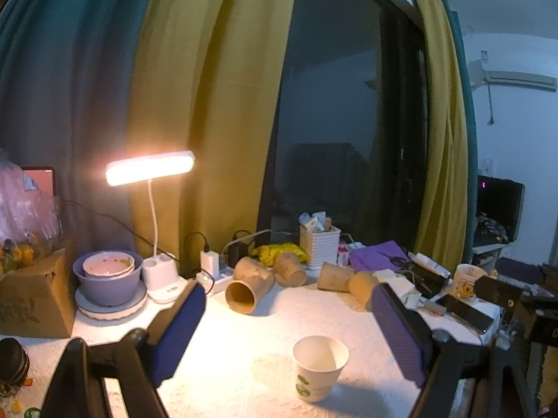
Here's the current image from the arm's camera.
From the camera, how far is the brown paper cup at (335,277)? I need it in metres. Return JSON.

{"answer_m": 0.549}

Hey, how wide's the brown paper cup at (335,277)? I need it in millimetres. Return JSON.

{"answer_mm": 72}

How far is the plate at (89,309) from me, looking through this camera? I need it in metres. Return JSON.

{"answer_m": 0.317}

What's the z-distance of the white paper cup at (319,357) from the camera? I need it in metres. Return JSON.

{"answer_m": 0.293}

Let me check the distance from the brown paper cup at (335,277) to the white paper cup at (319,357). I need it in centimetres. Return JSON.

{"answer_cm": 27.1}

